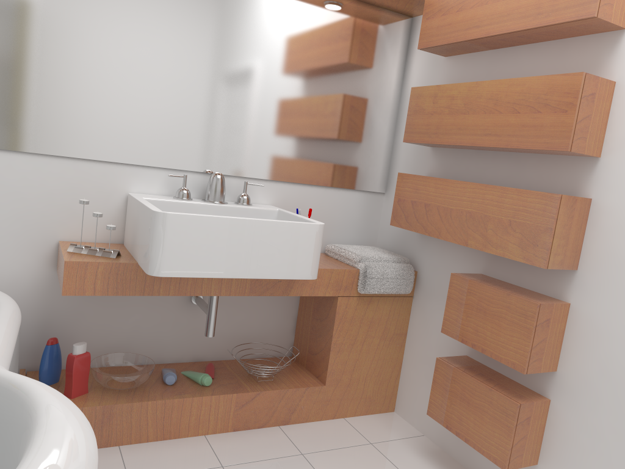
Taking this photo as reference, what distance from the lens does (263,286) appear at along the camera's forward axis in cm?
220

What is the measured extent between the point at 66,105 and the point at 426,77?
1.59m

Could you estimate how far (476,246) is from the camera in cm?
202

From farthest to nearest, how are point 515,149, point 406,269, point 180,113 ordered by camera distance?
point 406,269 → point 180,113 → point 515,149

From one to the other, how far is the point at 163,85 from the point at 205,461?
4.87 feet

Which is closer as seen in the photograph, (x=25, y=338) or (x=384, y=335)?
(x=25, y=338)

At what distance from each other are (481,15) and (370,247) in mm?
1178

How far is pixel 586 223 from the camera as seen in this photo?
1811mm

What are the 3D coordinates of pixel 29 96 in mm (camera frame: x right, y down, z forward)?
(-1048, -512, 2005)

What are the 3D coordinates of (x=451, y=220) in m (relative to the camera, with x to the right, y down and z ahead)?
(0.55, -0.05, 2.15)

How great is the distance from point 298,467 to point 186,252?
94 centimetres

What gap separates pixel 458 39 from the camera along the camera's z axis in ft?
7.12

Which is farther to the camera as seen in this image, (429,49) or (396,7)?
(396,7)

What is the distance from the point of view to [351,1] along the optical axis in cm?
254

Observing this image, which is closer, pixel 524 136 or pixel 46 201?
pixel 524 136

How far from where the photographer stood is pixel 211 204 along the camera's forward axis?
2269mm

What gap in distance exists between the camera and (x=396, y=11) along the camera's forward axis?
2.64m

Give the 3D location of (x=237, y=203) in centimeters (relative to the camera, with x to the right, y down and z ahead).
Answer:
(-33, -14, 237)

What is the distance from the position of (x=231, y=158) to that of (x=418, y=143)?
2.74ft

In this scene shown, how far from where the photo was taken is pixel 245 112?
240 cm

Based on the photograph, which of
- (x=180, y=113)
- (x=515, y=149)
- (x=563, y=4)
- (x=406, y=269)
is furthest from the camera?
(x=406, y=269)

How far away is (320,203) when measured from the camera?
2665 mm

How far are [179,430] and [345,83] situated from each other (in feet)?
5.63
